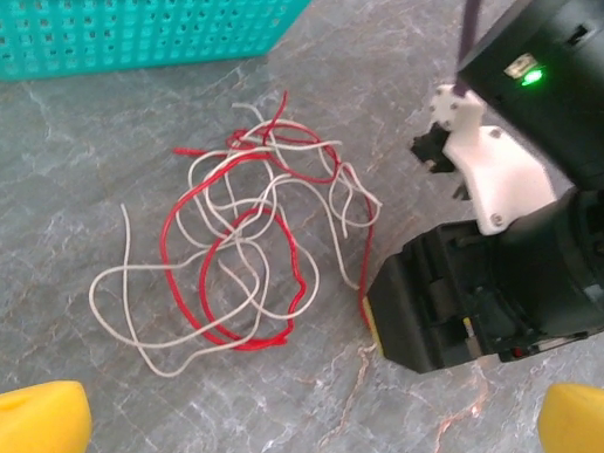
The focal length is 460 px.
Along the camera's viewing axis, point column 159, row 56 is 0.306 m out.
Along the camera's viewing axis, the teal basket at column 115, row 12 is 0.245 m out.
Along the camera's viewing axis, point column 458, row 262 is 0.203 m out.
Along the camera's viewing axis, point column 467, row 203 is 0.359 m out.
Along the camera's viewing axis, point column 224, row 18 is 0.283 m out.
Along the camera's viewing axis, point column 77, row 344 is 0.233 m out.
